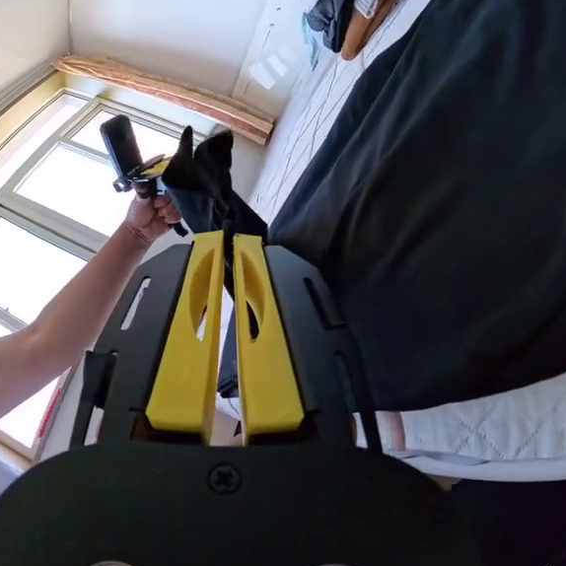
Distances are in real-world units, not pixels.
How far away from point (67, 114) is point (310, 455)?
12.177 ft

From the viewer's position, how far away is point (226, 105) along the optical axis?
2.280 metres

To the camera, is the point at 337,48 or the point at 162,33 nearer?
the point at 337,48

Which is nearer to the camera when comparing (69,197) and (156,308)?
(156,308)

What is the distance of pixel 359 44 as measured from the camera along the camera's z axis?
57.0 centimetres

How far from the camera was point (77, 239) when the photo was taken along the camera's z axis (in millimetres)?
1819

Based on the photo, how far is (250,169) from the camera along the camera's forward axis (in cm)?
239.0

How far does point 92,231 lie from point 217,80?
1.911m

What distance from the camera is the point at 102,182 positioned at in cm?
206.2

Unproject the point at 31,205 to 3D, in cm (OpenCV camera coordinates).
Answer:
(-218.5, -68.0, 168.2)

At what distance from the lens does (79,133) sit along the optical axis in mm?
2094

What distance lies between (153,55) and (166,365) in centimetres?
323.4

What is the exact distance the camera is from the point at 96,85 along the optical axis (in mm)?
2105

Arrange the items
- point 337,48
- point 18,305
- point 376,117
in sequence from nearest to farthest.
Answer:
point 376,117 → point 337,48 → point 18,305

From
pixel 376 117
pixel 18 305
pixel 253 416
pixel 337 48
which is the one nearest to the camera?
pixel 253 416

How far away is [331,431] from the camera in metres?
0.062

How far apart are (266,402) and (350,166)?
299mm

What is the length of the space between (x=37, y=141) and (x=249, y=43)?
2.404 meters

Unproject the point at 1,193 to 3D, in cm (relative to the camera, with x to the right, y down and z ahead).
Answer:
(-254.6, -82.1, 155.7)

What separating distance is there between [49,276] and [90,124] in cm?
176.3

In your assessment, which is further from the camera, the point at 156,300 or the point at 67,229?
the point at 67,229

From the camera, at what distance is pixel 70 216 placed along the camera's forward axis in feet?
6.102

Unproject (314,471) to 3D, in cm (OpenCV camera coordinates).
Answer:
(0.8, 3.8, 4.9)
